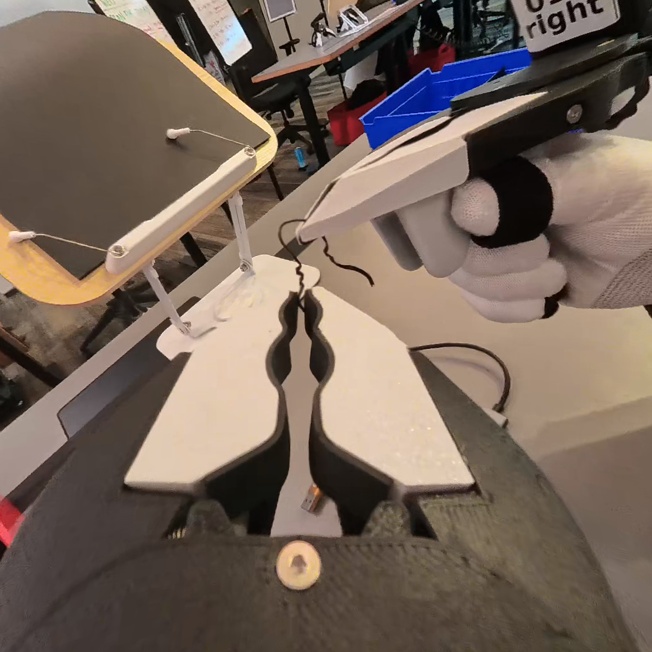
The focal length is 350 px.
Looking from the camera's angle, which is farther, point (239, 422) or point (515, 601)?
point (239, 422)

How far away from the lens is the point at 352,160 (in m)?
0.755

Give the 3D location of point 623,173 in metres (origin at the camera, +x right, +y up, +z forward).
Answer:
(0.115, 0.059, 0.145)

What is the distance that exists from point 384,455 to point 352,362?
2.7 centimetres

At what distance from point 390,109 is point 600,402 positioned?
0.583 meters

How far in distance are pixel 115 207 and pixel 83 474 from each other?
35.1 cm

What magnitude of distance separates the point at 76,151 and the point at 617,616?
0.469m

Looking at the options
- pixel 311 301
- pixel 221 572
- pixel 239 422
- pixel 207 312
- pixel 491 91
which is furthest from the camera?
pixel 207 312

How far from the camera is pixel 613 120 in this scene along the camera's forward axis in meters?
0.176

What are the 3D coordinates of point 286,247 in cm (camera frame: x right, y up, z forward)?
(-6.9, 13.1, 58.0)

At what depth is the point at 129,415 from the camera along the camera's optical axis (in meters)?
0.073

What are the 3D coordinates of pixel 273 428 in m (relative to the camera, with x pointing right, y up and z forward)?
(-0.011, -0.021, 0.073)

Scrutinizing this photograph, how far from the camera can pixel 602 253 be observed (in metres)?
0.169

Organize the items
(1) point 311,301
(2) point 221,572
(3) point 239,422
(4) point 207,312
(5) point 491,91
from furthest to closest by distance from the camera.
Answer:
1. (4) point 207,312
2. (5) point 491,91
3. (1) point 311,301
4. (3) point 239,422
5. (2) point 221,572

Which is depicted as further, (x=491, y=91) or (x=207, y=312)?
(x=207, y=312)

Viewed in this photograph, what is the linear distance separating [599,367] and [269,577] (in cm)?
33.1

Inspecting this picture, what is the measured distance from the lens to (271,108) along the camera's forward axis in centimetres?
302.5

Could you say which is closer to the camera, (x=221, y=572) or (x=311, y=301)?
(x=221, y=572)

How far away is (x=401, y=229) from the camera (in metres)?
0.171

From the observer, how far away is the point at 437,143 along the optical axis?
126 mm

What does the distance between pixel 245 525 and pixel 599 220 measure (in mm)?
289

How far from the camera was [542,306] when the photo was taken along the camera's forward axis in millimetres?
191

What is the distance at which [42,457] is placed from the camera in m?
0.411
